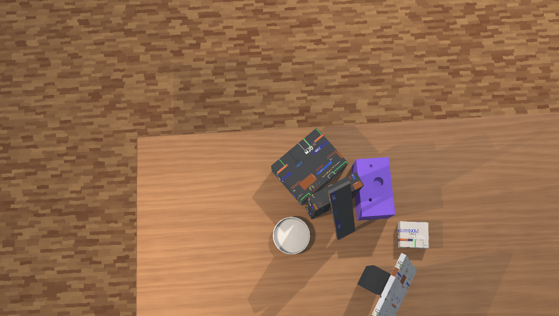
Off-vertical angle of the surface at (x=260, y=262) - 90°
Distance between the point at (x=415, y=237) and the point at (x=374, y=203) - 13.1 cm
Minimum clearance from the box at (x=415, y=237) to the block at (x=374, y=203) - 2.3 cm
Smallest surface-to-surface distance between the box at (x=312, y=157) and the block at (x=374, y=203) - 1.5 cm
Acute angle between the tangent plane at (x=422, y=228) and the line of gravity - 90°
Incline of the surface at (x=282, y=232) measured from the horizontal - 0°
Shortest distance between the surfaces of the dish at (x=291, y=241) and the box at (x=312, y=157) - 3.1 cm
